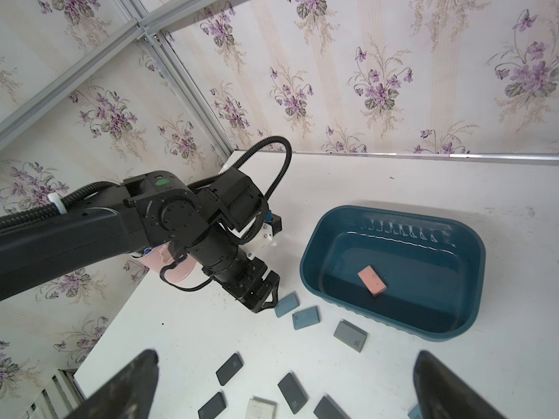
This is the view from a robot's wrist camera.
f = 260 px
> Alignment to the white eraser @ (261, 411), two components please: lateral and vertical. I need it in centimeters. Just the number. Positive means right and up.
(-3.1, -32.8)
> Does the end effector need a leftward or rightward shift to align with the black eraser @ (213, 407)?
left
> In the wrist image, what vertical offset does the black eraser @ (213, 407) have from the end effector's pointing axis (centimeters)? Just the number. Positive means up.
-35.4
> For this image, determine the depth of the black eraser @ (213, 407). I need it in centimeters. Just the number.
41.8
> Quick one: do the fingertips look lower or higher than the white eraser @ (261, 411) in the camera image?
higher
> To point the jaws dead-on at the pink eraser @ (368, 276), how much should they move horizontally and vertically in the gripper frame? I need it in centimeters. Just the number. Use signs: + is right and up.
(14.4, -18.4)
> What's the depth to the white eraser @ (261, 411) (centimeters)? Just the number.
38.7
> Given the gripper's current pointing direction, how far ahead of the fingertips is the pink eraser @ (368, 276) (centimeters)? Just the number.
28.2
